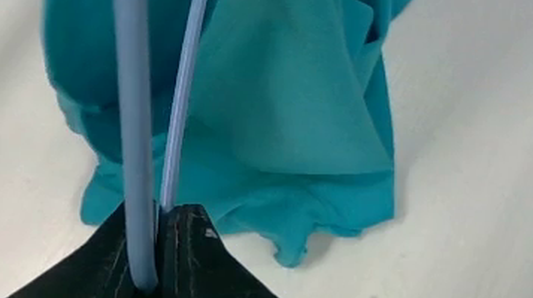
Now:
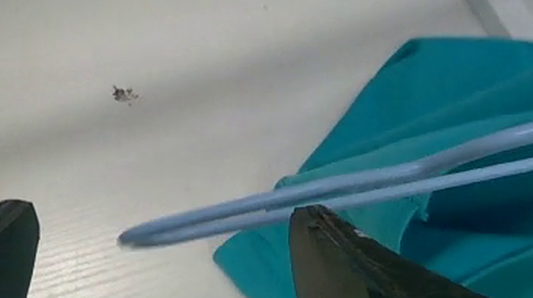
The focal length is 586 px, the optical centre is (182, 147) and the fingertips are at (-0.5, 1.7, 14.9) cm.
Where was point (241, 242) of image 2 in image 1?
[94, 190]
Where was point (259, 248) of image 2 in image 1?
[112, 180]
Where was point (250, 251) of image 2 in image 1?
[107, 188]
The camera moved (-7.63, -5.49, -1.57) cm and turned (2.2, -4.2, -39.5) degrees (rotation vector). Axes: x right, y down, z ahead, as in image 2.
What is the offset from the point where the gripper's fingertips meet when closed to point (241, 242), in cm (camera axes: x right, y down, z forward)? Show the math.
Same point in image 1: (94, 190)
Lens distortion: small
With the camera's turn undone = (94, 190) rotated by (-2.2, 4.2, 39.5) degrees = (120, 159)
Parallax in x = 120 - 241 = -121 px
Pixels from centre = 120 - 182 = -62 px
Depth = (focal length × move right - pixels from centre × move ahead) / parallax = (586 × (-7.63) - (-62) × (-1.57)) / (-121) = (-4471.18 - 97.34) / (-121) = -4568.52 / (-121) = 37.8 cm
Right of the camera = (x - centre x) × depth / focal length = (241 - 182) × 37.8 / 586 = 3.8 cm
Down from the camera = (y - centre y) × depth / focal length = (242 - 147) × 37.8 / 586 = 6.1 cm
From the fingertips = (right, down, depth) - fingertips = (3.8, 6.1, 37.8) - (-0.5, 1.7, 14.9) = (4.3, 4.4, 22.9) cm
Between the fingers? no
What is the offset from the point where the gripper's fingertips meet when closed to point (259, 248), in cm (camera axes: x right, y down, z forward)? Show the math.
Same point in image 1: (112, 180)
Lens distortion: small
With the camera's turn undone = (112, 180) rotated by (-2.2, 4.2, 39.5) degrees = (140, 163)
Parallax in x = 140 - 259 = -119 px
Pixels from centre = 140 - 182 = -42 px
Depth = (focal length × move right - pixels from centre × move ahead) / parallax = (586 × (-7.63) - (-42) × (-1.57)) / (-119) = (-4471.18 - 65.94) / (-119) = -4537.12 / (-119) = 38.1 cm
Right of the camera = (x - centre x) × depth / focal length = (259 - 182) × 38.1 / 586 = 5.0 cm
Down from the camera = (y - centre y) × depth / focal length = (248 - 147) × 38.1 / 586 = 6.6 cm
From the fingertips = (right, down, depth) - fingertips = (5.0, 6.6, 38.1) - (-0.5, 1.7, 14.9) = (5.5, 4.9, 23.2) cm
Between the fingers? no
